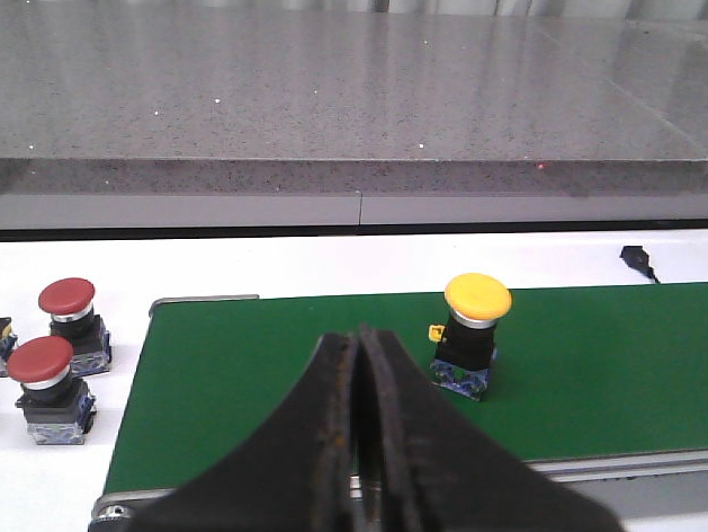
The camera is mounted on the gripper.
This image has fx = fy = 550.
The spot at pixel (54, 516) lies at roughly 356 millimetres from the camera.
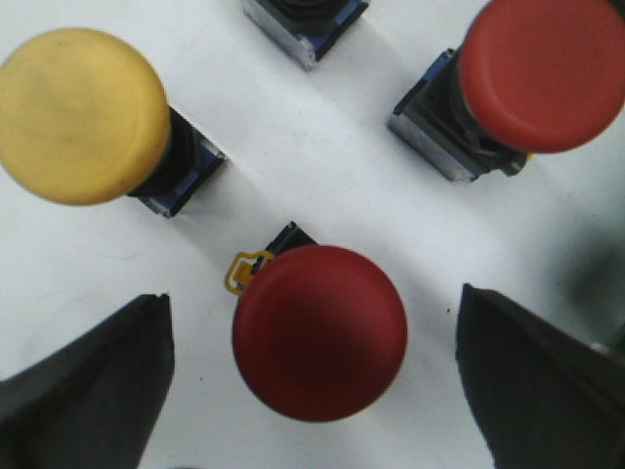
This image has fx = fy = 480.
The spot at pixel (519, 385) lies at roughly 89 millimetres from the camera.
